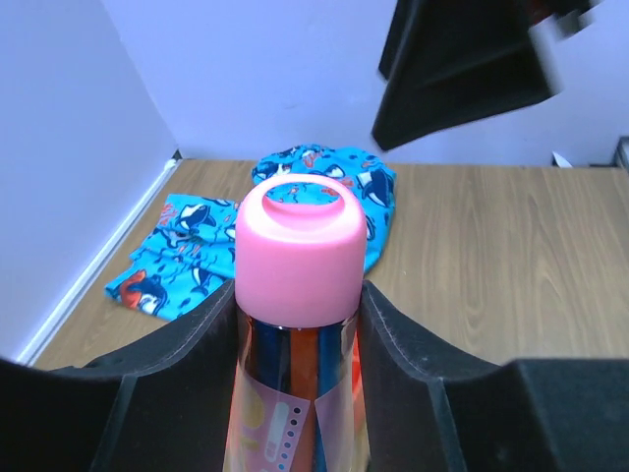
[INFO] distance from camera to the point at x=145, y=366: 0.071 m
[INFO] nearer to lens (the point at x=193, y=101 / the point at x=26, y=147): the point at x=26, y=147
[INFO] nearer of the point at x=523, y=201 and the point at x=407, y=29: the point at x=407, y=29
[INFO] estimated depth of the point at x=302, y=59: 0.577 m
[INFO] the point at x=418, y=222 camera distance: 0.514 m
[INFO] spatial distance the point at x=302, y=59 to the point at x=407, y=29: 0.470 m
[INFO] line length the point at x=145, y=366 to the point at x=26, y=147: 0.562 m
